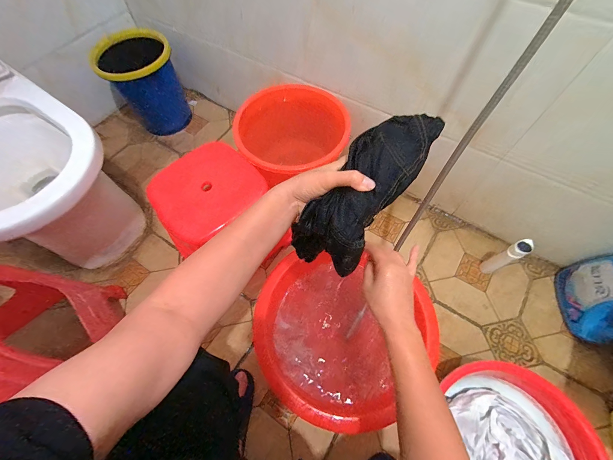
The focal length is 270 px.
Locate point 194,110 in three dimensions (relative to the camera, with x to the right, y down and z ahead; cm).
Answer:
(-47.7, -50.8, 113.4)

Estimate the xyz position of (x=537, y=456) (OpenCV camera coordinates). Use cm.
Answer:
(48.3, 47.3, 55.9)

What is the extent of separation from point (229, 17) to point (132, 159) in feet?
2.061

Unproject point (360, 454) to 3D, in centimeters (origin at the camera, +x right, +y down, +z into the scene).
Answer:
(12.5, 51.9, 61.9)

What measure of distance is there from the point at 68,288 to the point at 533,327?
3.962 feet

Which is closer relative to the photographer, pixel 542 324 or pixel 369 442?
pixel 369 442

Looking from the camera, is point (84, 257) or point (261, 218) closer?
point (261, 218)

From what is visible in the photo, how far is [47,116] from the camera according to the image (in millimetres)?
699

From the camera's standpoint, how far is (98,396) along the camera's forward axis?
8.58 inches

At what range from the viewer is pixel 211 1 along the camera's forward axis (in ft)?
2.961

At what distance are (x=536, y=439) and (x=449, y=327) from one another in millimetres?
266

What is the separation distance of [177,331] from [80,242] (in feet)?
2.179

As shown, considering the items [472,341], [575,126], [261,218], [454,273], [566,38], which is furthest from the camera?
[454,273]

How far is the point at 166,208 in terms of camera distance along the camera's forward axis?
657mm

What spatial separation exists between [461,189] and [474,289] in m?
0.301

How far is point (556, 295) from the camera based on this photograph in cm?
76.3

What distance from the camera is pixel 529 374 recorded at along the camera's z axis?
1.894 ft

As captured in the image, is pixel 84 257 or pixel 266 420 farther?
pixel 84 257

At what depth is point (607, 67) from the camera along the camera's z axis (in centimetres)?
45.3

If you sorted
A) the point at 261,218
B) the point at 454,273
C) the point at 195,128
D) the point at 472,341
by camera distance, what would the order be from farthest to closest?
the point at 195,128, the point at 454,273, the point at 472,341, the point at 261,218

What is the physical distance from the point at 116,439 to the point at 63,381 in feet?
0.237

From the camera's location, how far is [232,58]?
1033 millimetres

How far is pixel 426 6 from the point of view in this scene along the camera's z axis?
1.813 ft
